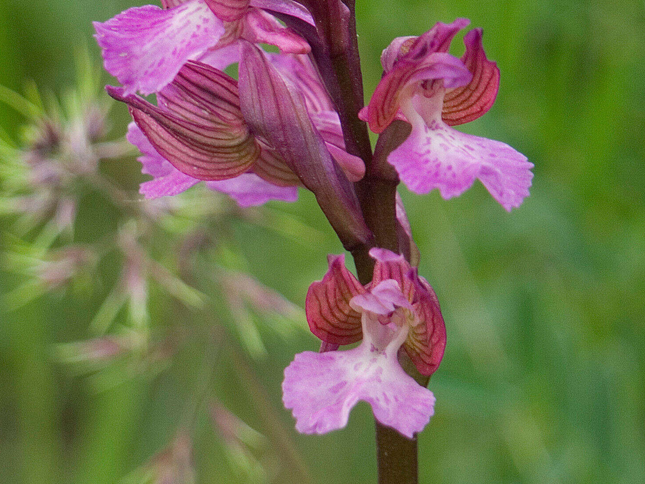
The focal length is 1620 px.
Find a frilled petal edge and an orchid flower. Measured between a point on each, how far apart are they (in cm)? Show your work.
Frilled petal edge: at (352, 385), depth ≈ 14.7 cm
Orchid flower: at (226, 136), depth ≈ 15.4 cm
Difference in the image plane ≈ 2.5 cm
Depth difference = 15.4 - 14.7 = 0.7 cm
Total distance = √(difference in the image plane² + depth difference²) = √(2.5² + 0.7²) = 2.6 cm
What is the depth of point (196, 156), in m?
0.153
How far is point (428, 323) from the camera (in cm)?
15.0
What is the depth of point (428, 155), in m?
0.146
